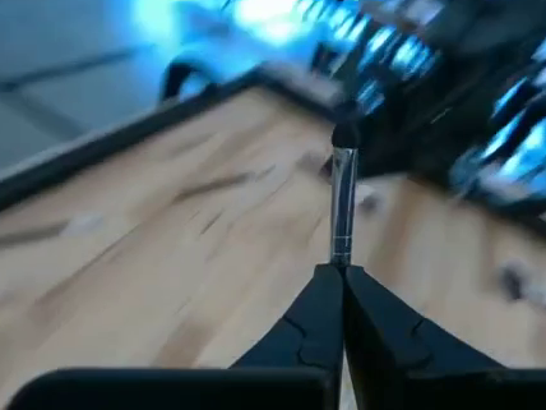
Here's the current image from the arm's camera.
Judging by eye, the surface at <313, 350> is 6.2 cm from the camera.
The surface at <130, 404> appears at a camera distance of 3.6 cm.
The range from the camera to the surface at <530, 409> is 3.4 cm.
The estimated depth of the surface at <149, 316> from the camera is 36.3 cm.
Between the surface at <394, 91> and the surface at <27, 82>, the one that lies farther from the camera is the surface at <27, 82>.
From the viewpoint of this photo, the surface at <225, 161> is 57.1 cm away.
The segment joining the surface at <27, 82> and the surface at <313, 350> has a length of 242.3 cm.
